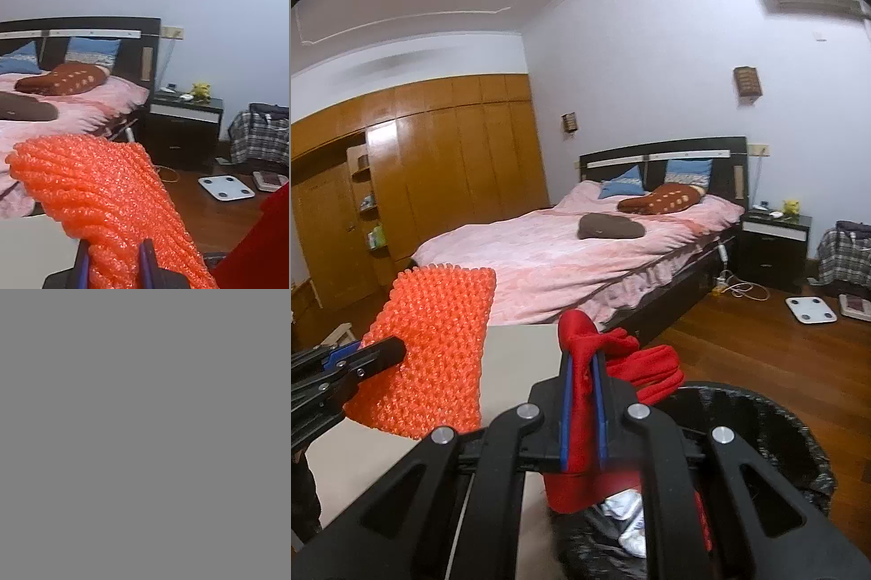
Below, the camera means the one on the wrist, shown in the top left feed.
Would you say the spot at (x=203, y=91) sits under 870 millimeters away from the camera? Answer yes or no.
No

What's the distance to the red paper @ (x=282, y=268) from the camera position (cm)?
18.1

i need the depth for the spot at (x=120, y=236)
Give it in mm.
111

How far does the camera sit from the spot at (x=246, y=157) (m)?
1.988

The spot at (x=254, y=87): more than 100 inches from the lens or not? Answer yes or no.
No

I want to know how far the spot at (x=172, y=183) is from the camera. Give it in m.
1.834

